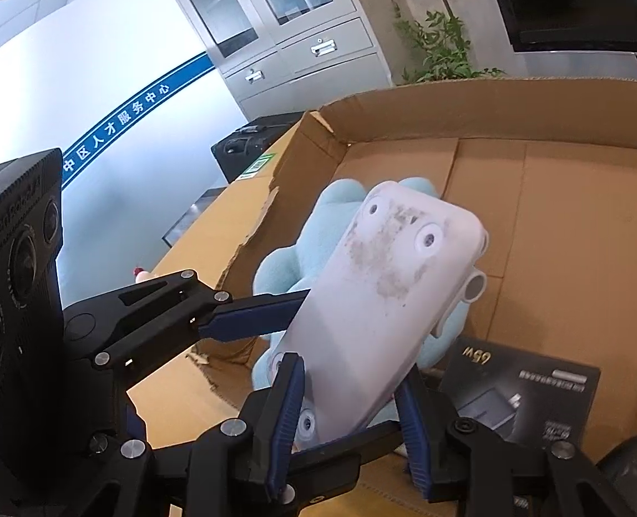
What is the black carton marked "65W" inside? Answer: It is inside the open cardboard box.
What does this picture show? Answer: A black and blue gripper is holding a white plastic object above an open cardboard box in an indoor room.
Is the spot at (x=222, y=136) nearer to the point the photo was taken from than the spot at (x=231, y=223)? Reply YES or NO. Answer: NO.
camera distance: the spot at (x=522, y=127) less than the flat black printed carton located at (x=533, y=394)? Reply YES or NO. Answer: NO.
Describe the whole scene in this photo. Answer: A black robotic gripper with blue pads holds a smudged white plastic object with rounded corners over an open cardboard box. Inside the box are a light blue plush-looking item and a black printed carton. Behind it are a grey cabinet, a green plant and a pale wall with a blue stripe bearing Chinese characters.
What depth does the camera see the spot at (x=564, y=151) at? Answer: About 26.2 centimetres.
